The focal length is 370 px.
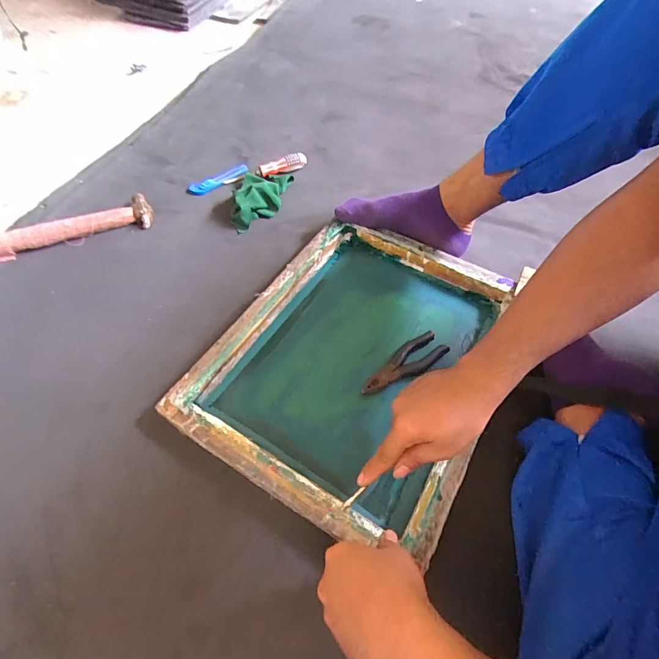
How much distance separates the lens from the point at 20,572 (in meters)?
0.39

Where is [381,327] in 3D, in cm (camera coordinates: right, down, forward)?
(8.0, -0.2, 58.3)

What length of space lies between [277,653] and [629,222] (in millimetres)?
507

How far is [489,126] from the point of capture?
3.175 ft

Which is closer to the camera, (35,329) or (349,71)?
(35,329)

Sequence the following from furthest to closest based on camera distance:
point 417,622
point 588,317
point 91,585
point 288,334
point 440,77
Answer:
point 440,77 → point 288,334 → point 91,585 → point 588,317 → point 417,622

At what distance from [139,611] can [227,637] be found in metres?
0.09

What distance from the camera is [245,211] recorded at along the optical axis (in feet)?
2.25

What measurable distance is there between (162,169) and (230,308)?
407mm

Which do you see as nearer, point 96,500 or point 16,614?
point 16,614

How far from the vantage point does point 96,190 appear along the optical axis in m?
0.73

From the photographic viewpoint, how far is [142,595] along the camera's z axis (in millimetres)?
378

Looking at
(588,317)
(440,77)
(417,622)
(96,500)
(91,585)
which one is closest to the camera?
(417,622)

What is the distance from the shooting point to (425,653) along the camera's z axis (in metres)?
0.25

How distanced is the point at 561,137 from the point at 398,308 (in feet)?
0.98

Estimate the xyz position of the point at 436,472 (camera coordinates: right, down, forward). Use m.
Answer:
(0.124, 0.166, 0.435)

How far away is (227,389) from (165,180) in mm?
502

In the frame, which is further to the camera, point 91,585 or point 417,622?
point 91,585

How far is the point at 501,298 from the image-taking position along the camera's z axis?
60.1 cm

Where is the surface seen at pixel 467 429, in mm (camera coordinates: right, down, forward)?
(133, 96, 361)

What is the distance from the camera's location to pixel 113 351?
0.54m

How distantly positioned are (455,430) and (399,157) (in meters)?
0.69

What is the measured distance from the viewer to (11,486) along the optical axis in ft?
1.45
